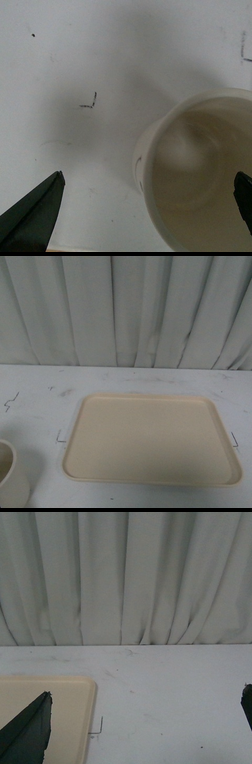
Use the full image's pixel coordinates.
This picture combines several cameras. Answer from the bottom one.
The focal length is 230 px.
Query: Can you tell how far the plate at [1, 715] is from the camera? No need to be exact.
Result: 42 centimeters.
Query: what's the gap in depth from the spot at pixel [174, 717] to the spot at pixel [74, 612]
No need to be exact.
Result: 13 centimeters.
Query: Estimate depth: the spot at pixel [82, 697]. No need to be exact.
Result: 46 centimeters.
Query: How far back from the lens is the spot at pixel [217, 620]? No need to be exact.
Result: 59 centimeters.
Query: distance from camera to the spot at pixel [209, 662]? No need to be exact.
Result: 57 centimeters.
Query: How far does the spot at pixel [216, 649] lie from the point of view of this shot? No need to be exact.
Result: 63 centimeters.
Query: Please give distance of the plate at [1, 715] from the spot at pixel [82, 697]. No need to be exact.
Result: 15 centimeters.
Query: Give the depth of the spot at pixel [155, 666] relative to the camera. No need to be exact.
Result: 56 centimeters.
